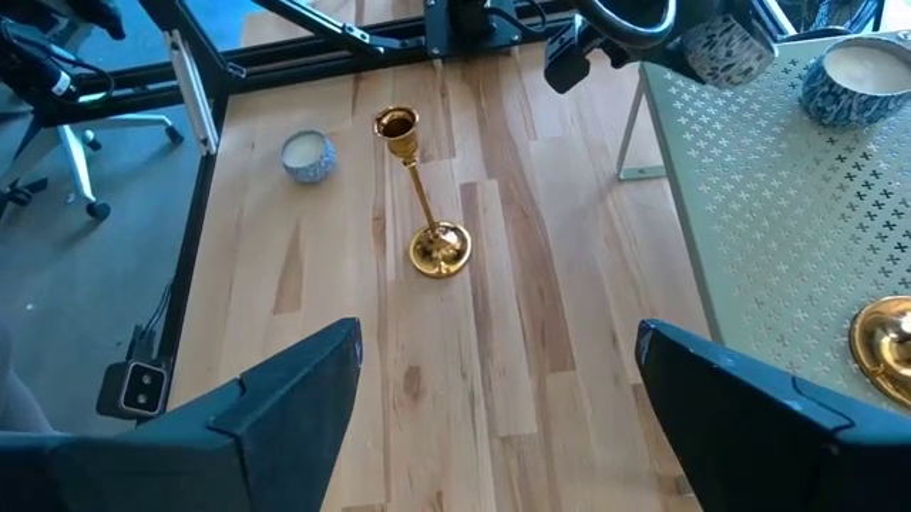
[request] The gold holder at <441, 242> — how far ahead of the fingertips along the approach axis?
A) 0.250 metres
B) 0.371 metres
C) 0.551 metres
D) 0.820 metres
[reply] B
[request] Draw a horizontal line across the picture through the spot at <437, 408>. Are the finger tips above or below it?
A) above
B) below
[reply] A
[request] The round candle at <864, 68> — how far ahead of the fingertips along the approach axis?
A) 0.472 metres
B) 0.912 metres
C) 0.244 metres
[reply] C
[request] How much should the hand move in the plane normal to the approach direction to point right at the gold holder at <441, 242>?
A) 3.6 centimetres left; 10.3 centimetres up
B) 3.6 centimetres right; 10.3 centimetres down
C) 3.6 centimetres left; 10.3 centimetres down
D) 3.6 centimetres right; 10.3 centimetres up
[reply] C
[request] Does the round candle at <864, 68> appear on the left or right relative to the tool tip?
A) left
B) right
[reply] B
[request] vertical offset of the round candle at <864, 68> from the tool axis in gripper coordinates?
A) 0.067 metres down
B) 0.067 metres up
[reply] B
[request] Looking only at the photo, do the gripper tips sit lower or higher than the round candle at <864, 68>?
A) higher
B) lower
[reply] B
